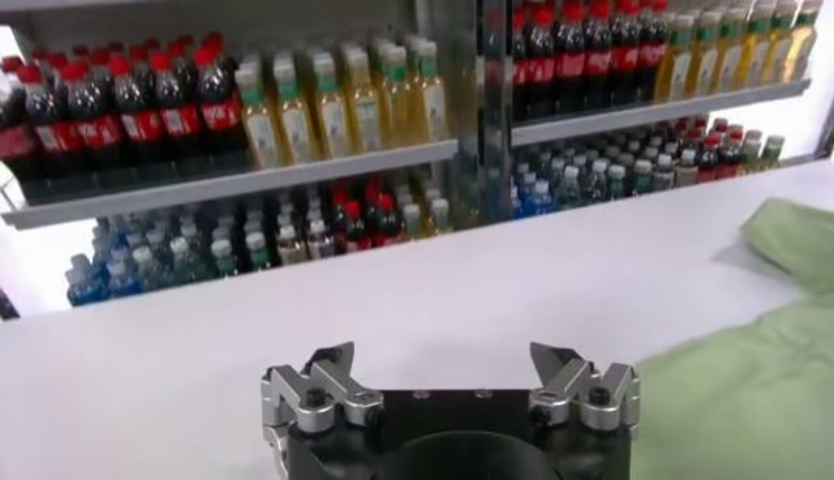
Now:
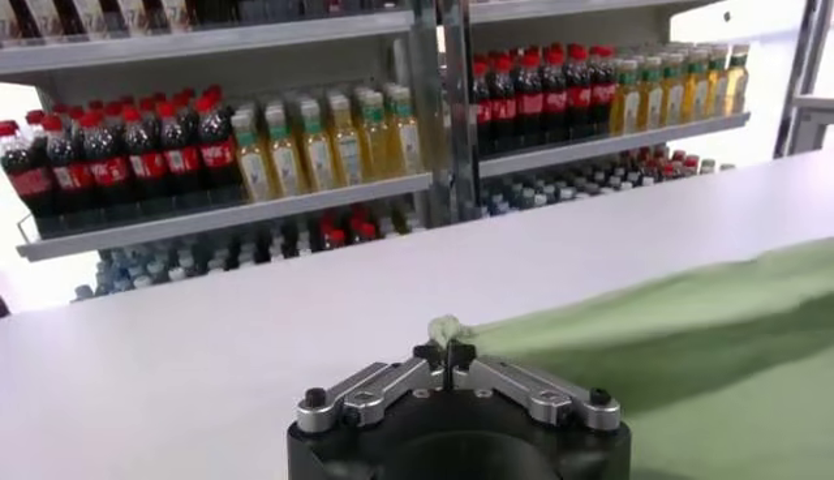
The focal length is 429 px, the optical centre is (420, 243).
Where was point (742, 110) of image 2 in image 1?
[802, 76]
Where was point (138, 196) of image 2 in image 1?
[133, 161]
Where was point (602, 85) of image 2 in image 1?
[652, 44]
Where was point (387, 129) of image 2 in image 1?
[410, 90]
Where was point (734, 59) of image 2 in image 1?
[802, 16]
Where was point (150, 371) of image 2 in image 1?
[150, 426]
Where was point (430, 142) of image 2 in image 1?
[455, 104]
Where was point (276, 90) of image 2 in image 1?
[284, 38]
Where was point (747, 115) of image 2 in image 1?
[807, 82]
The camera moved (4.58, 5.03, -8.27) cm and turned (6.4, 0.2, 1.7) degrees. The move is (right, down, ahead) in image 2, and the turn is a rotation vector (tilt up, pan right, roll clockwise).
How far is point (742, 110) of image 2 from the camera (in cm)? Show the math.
In image 1: (802, 76)
Lens distortion: small
With the camera's turn undone = (802, 76) rotated by (-6.4, -0.2, -1.7) degrees = (781, 119)
Shift in x = 781 - 742 = 39 px
Pixels from centre = 781 - 420 = 361 px
Depth = (focal length * move right - pixels from centre * move ahead) / shift = (429 * 4.58 - 361 * (-8.27)) / 39 = (1964.82 - (-2985.47)) / 39 = 4950.29 / 39 = 126.9 cm
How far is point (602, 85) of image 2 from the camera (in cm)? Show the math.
In image 1: (652, 44)
Lens distortion: small
With the camera's turn undone = (652, 44) rotated by (-6.4, -0.2, -1.7) degrees = (635, 94)
Shift in x = 635 - 602 = 33 px
Pixels from centre = 635 - 420 = 215 px
Depth = (focal length * move right - pixels from centre * move ahead) / shift = (429 * 4.58 - 215 * (-8.27)) / 33 = (1964.82 - (-1778.05)) / 33 = 3742.87 / 33 = 113.4 cm
